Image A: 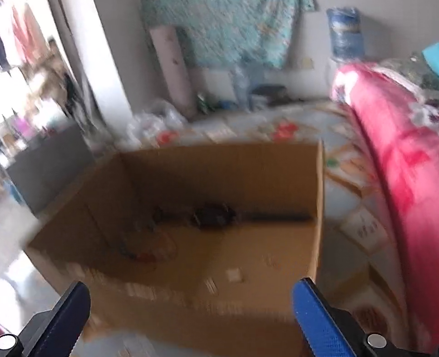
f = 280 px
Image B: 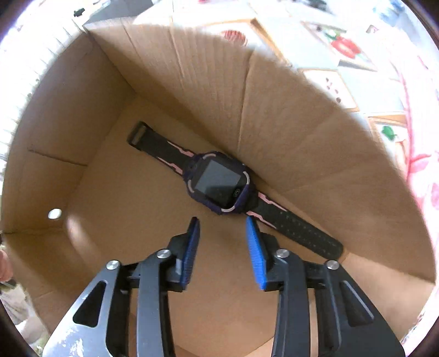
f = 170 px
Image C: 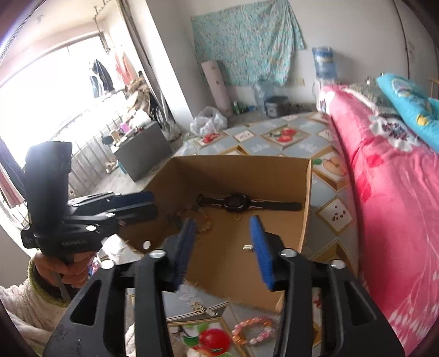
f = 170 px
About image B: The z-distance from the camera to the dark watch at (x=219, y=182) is 0.132 metres.
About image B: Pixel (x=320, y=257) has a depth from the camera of 0.135 metres.
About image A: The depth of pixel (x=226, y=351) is 0.202 metres.
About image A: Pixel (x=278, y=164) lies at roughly 0.337 metres from the camera.
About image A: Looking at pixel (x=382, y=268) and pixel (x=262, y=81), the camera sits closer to pixel (x=382, y=268).
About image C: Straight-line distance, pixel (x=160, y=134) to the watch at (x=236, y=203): 1.541 metres.
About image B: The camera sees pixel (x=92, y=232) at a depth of 0.143 metres.
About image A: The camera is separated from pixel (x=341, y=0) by 1.605 metres.
